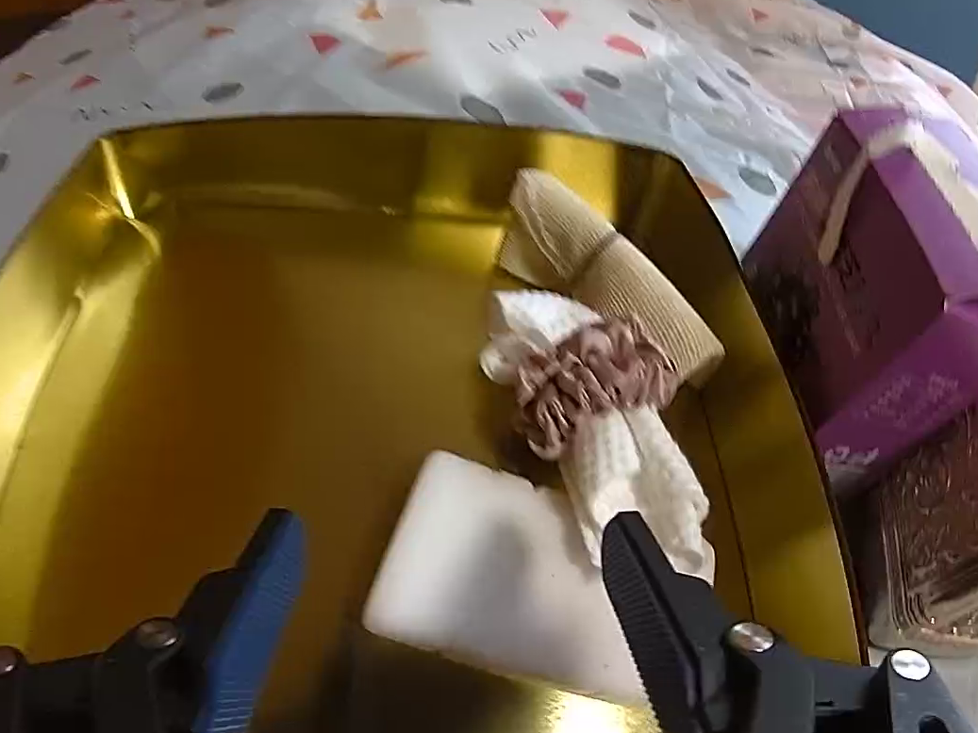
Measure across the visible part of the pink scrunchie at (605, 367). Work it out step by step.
Real span ~ 4.7 cm
Edges: (519, 417), (657, 348)
Apparent span = sqrt((657 - 519)**2 + (417 - 348)**2) = 154 px
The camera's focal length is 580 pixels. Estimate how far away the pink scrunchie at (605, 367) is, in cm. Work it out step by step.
Distance from the camera = focal length * real span / apparent span = 580 * 4.7 / 154 = 17.7 cm
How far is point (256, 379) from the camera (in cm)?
20.6
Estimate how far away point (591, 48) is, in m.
0.416
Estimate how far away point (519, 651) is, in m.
0.136
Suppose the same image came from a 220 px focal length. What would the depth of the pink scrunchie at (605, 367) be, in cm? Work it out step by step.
Distance from the camera = focal length * real span / apparent span = 220 * 4.7 / 154 = 6.7 cm
